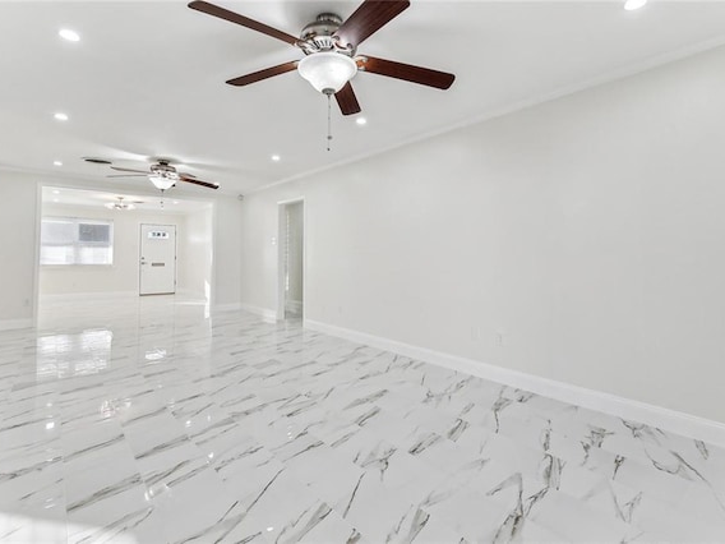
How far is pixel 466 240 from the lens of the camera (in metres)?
3.68

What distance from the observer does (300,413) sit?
8.95 feet

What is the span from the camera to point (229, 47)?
96.1 inches

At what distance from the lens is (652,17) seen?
209 centimetres

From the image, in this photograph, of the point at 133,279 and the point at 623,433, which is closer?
the point at 623,433

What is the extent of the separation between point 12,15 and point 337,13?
196cm

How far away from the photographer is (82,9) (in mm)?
2070

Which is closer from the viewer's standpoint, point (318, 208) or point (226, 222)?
point (318, 208)

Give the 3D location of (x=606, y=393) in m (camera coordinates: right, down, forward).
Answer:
(1.94, 0.97, 2.74)

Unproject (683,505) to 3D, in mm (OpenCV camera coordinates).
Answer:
(1583, 1148, 1692)

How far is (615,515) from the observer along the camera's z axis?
5.32ft

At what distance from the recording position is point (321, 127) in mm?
3894

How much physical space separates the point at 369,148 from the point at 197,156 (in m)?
2.46

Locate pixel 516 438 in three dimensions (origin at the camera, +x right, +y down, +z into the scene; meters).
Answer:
(1.04, 1.12, 2.33)

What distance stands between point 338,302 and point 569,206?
11.0 ft

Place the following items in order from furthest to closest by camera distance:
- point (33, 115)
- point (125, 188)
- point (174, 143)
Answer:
point (125, 188) → point (174, 143) → point (33, 115)

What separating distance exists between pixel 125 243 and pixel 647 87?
1179 centimetres

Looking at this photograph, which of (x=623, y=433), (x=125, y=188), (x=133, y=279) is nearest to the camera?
(x=623, y=433)

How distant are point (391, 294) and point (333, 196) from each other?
1.90 meters

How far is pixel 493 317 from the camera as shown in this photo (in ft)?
11.3

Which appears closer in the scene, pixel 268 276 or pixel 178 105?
pixel 178 105

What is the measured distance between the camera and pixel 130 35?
230cm

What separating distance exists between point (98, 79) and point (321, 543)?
362cm
